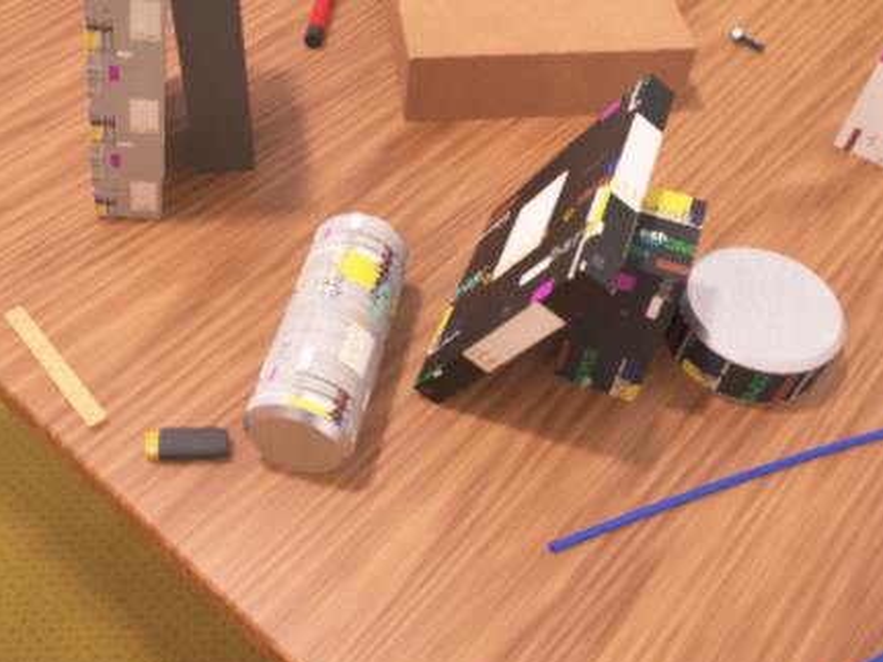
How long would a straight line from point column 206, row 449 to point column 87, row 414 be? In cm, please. 6.6 centimetres.
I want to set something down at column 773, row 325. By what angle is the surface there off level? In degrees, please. 0°.
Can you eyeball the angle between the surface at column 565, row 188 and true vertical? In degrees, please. 29°.
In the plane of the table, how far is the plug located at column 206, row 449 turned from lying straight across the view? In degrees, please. 6°.
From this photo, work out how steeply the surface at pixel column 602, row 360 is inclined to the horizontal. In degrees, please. 90°.
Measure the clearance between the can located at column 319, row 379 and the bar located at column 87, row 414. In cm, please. 7.5 centimetres.
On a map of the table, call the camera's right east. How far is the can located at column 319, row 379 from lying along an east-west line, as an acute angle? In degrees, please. 79°.
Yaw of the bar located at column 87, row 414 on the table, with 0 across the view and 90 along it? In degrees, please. 47°.
